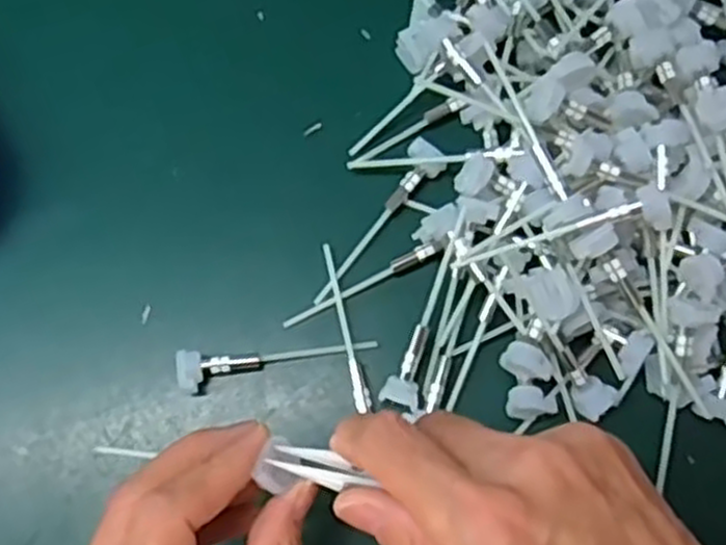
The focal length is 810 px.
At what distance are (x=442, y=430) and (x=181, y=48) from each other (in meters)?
0.254

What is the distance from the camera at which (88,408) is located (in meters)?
0.353

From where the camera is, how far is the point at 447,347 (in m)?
0.347

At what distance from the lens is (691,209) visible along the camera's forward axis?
12.93 inches

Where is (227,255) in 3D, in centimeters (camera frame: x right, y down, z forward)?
(-6.2, -0.8, 37.2)

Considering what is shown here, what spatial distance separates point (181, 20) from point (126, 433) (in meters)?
0.211

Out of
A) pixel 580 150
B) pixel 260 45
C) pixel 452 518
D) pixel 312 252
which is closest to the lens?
pixel 452 518

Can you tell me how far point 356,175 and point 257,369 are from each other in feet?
0.328

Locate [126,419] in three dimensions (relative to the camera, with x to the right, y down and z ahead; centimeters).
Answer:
(-10.3, 6.4, 35.1)

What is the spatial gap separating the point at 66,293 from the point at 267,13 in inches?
6.78

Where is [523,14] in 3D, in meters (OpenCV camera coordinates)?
(0.073, -0.117, 0.367)

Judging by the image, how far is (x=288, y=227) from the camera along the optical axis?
37.2 centimetres

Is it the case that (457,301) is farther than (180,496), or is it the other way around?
(457,301)

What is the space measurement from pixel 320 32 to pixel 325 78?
1.04 inches

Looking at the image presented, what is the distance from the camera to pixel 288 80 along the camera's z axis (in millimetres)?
398

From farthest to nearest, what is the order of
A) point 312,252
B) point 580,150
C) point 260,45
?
point 260,45 → point 312,252 → point 580,150

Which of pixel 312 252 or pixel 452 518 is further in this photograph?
pixel 312 252

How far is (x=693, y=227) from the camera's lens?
1.084ft

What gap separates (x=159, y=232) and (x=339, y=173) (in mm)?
88

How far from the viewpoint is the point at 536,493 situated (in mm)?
219

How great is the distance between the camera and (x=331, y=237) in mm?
367

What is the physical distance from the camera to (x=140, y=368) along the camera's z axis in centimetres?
35.8

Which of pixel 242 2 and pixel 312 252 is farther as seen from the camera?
pixel 242 2
